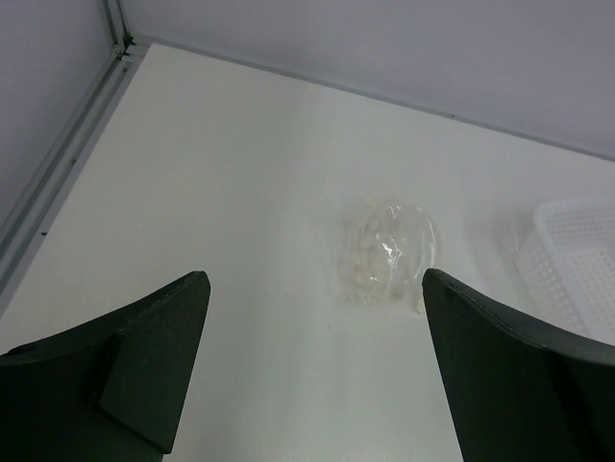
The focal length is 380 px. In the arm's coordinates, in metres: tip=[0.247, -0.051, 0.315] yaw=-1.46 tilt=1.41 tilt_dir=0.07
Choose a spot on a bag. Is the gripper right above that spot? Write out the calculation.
Bag: pixel (389, 252)
Going straight down, the gripper lands at: (256, 390)
Error right in the image ~ 0.168 m
Error up in the image ~ 0.185 m
Image right, in the arm's axes = (cos(yaw), sin(yaw)) = (cos(-1.46), sin(-1.46)) = (0.111, -0.994)
Image up, in the arm's axes = (-sin(yaw), cos(yaw)) = (0.994, 0.111)
Move = error right * image right + error up * image up = 0.168 * (0.111, -0.994) + 0.185 * (0.994, 0.111) = (0.203, -0.146) m
Goal = tip + move = (0.247, -0.051) + (0.203, -0.146) = (0.450, -0.197) m
Distance to move = sqrt(0.203**2 + (-0.146)**2) = 0.250 m
Lined up (within 0.02 m)? 0.250 >= 0.02, so no
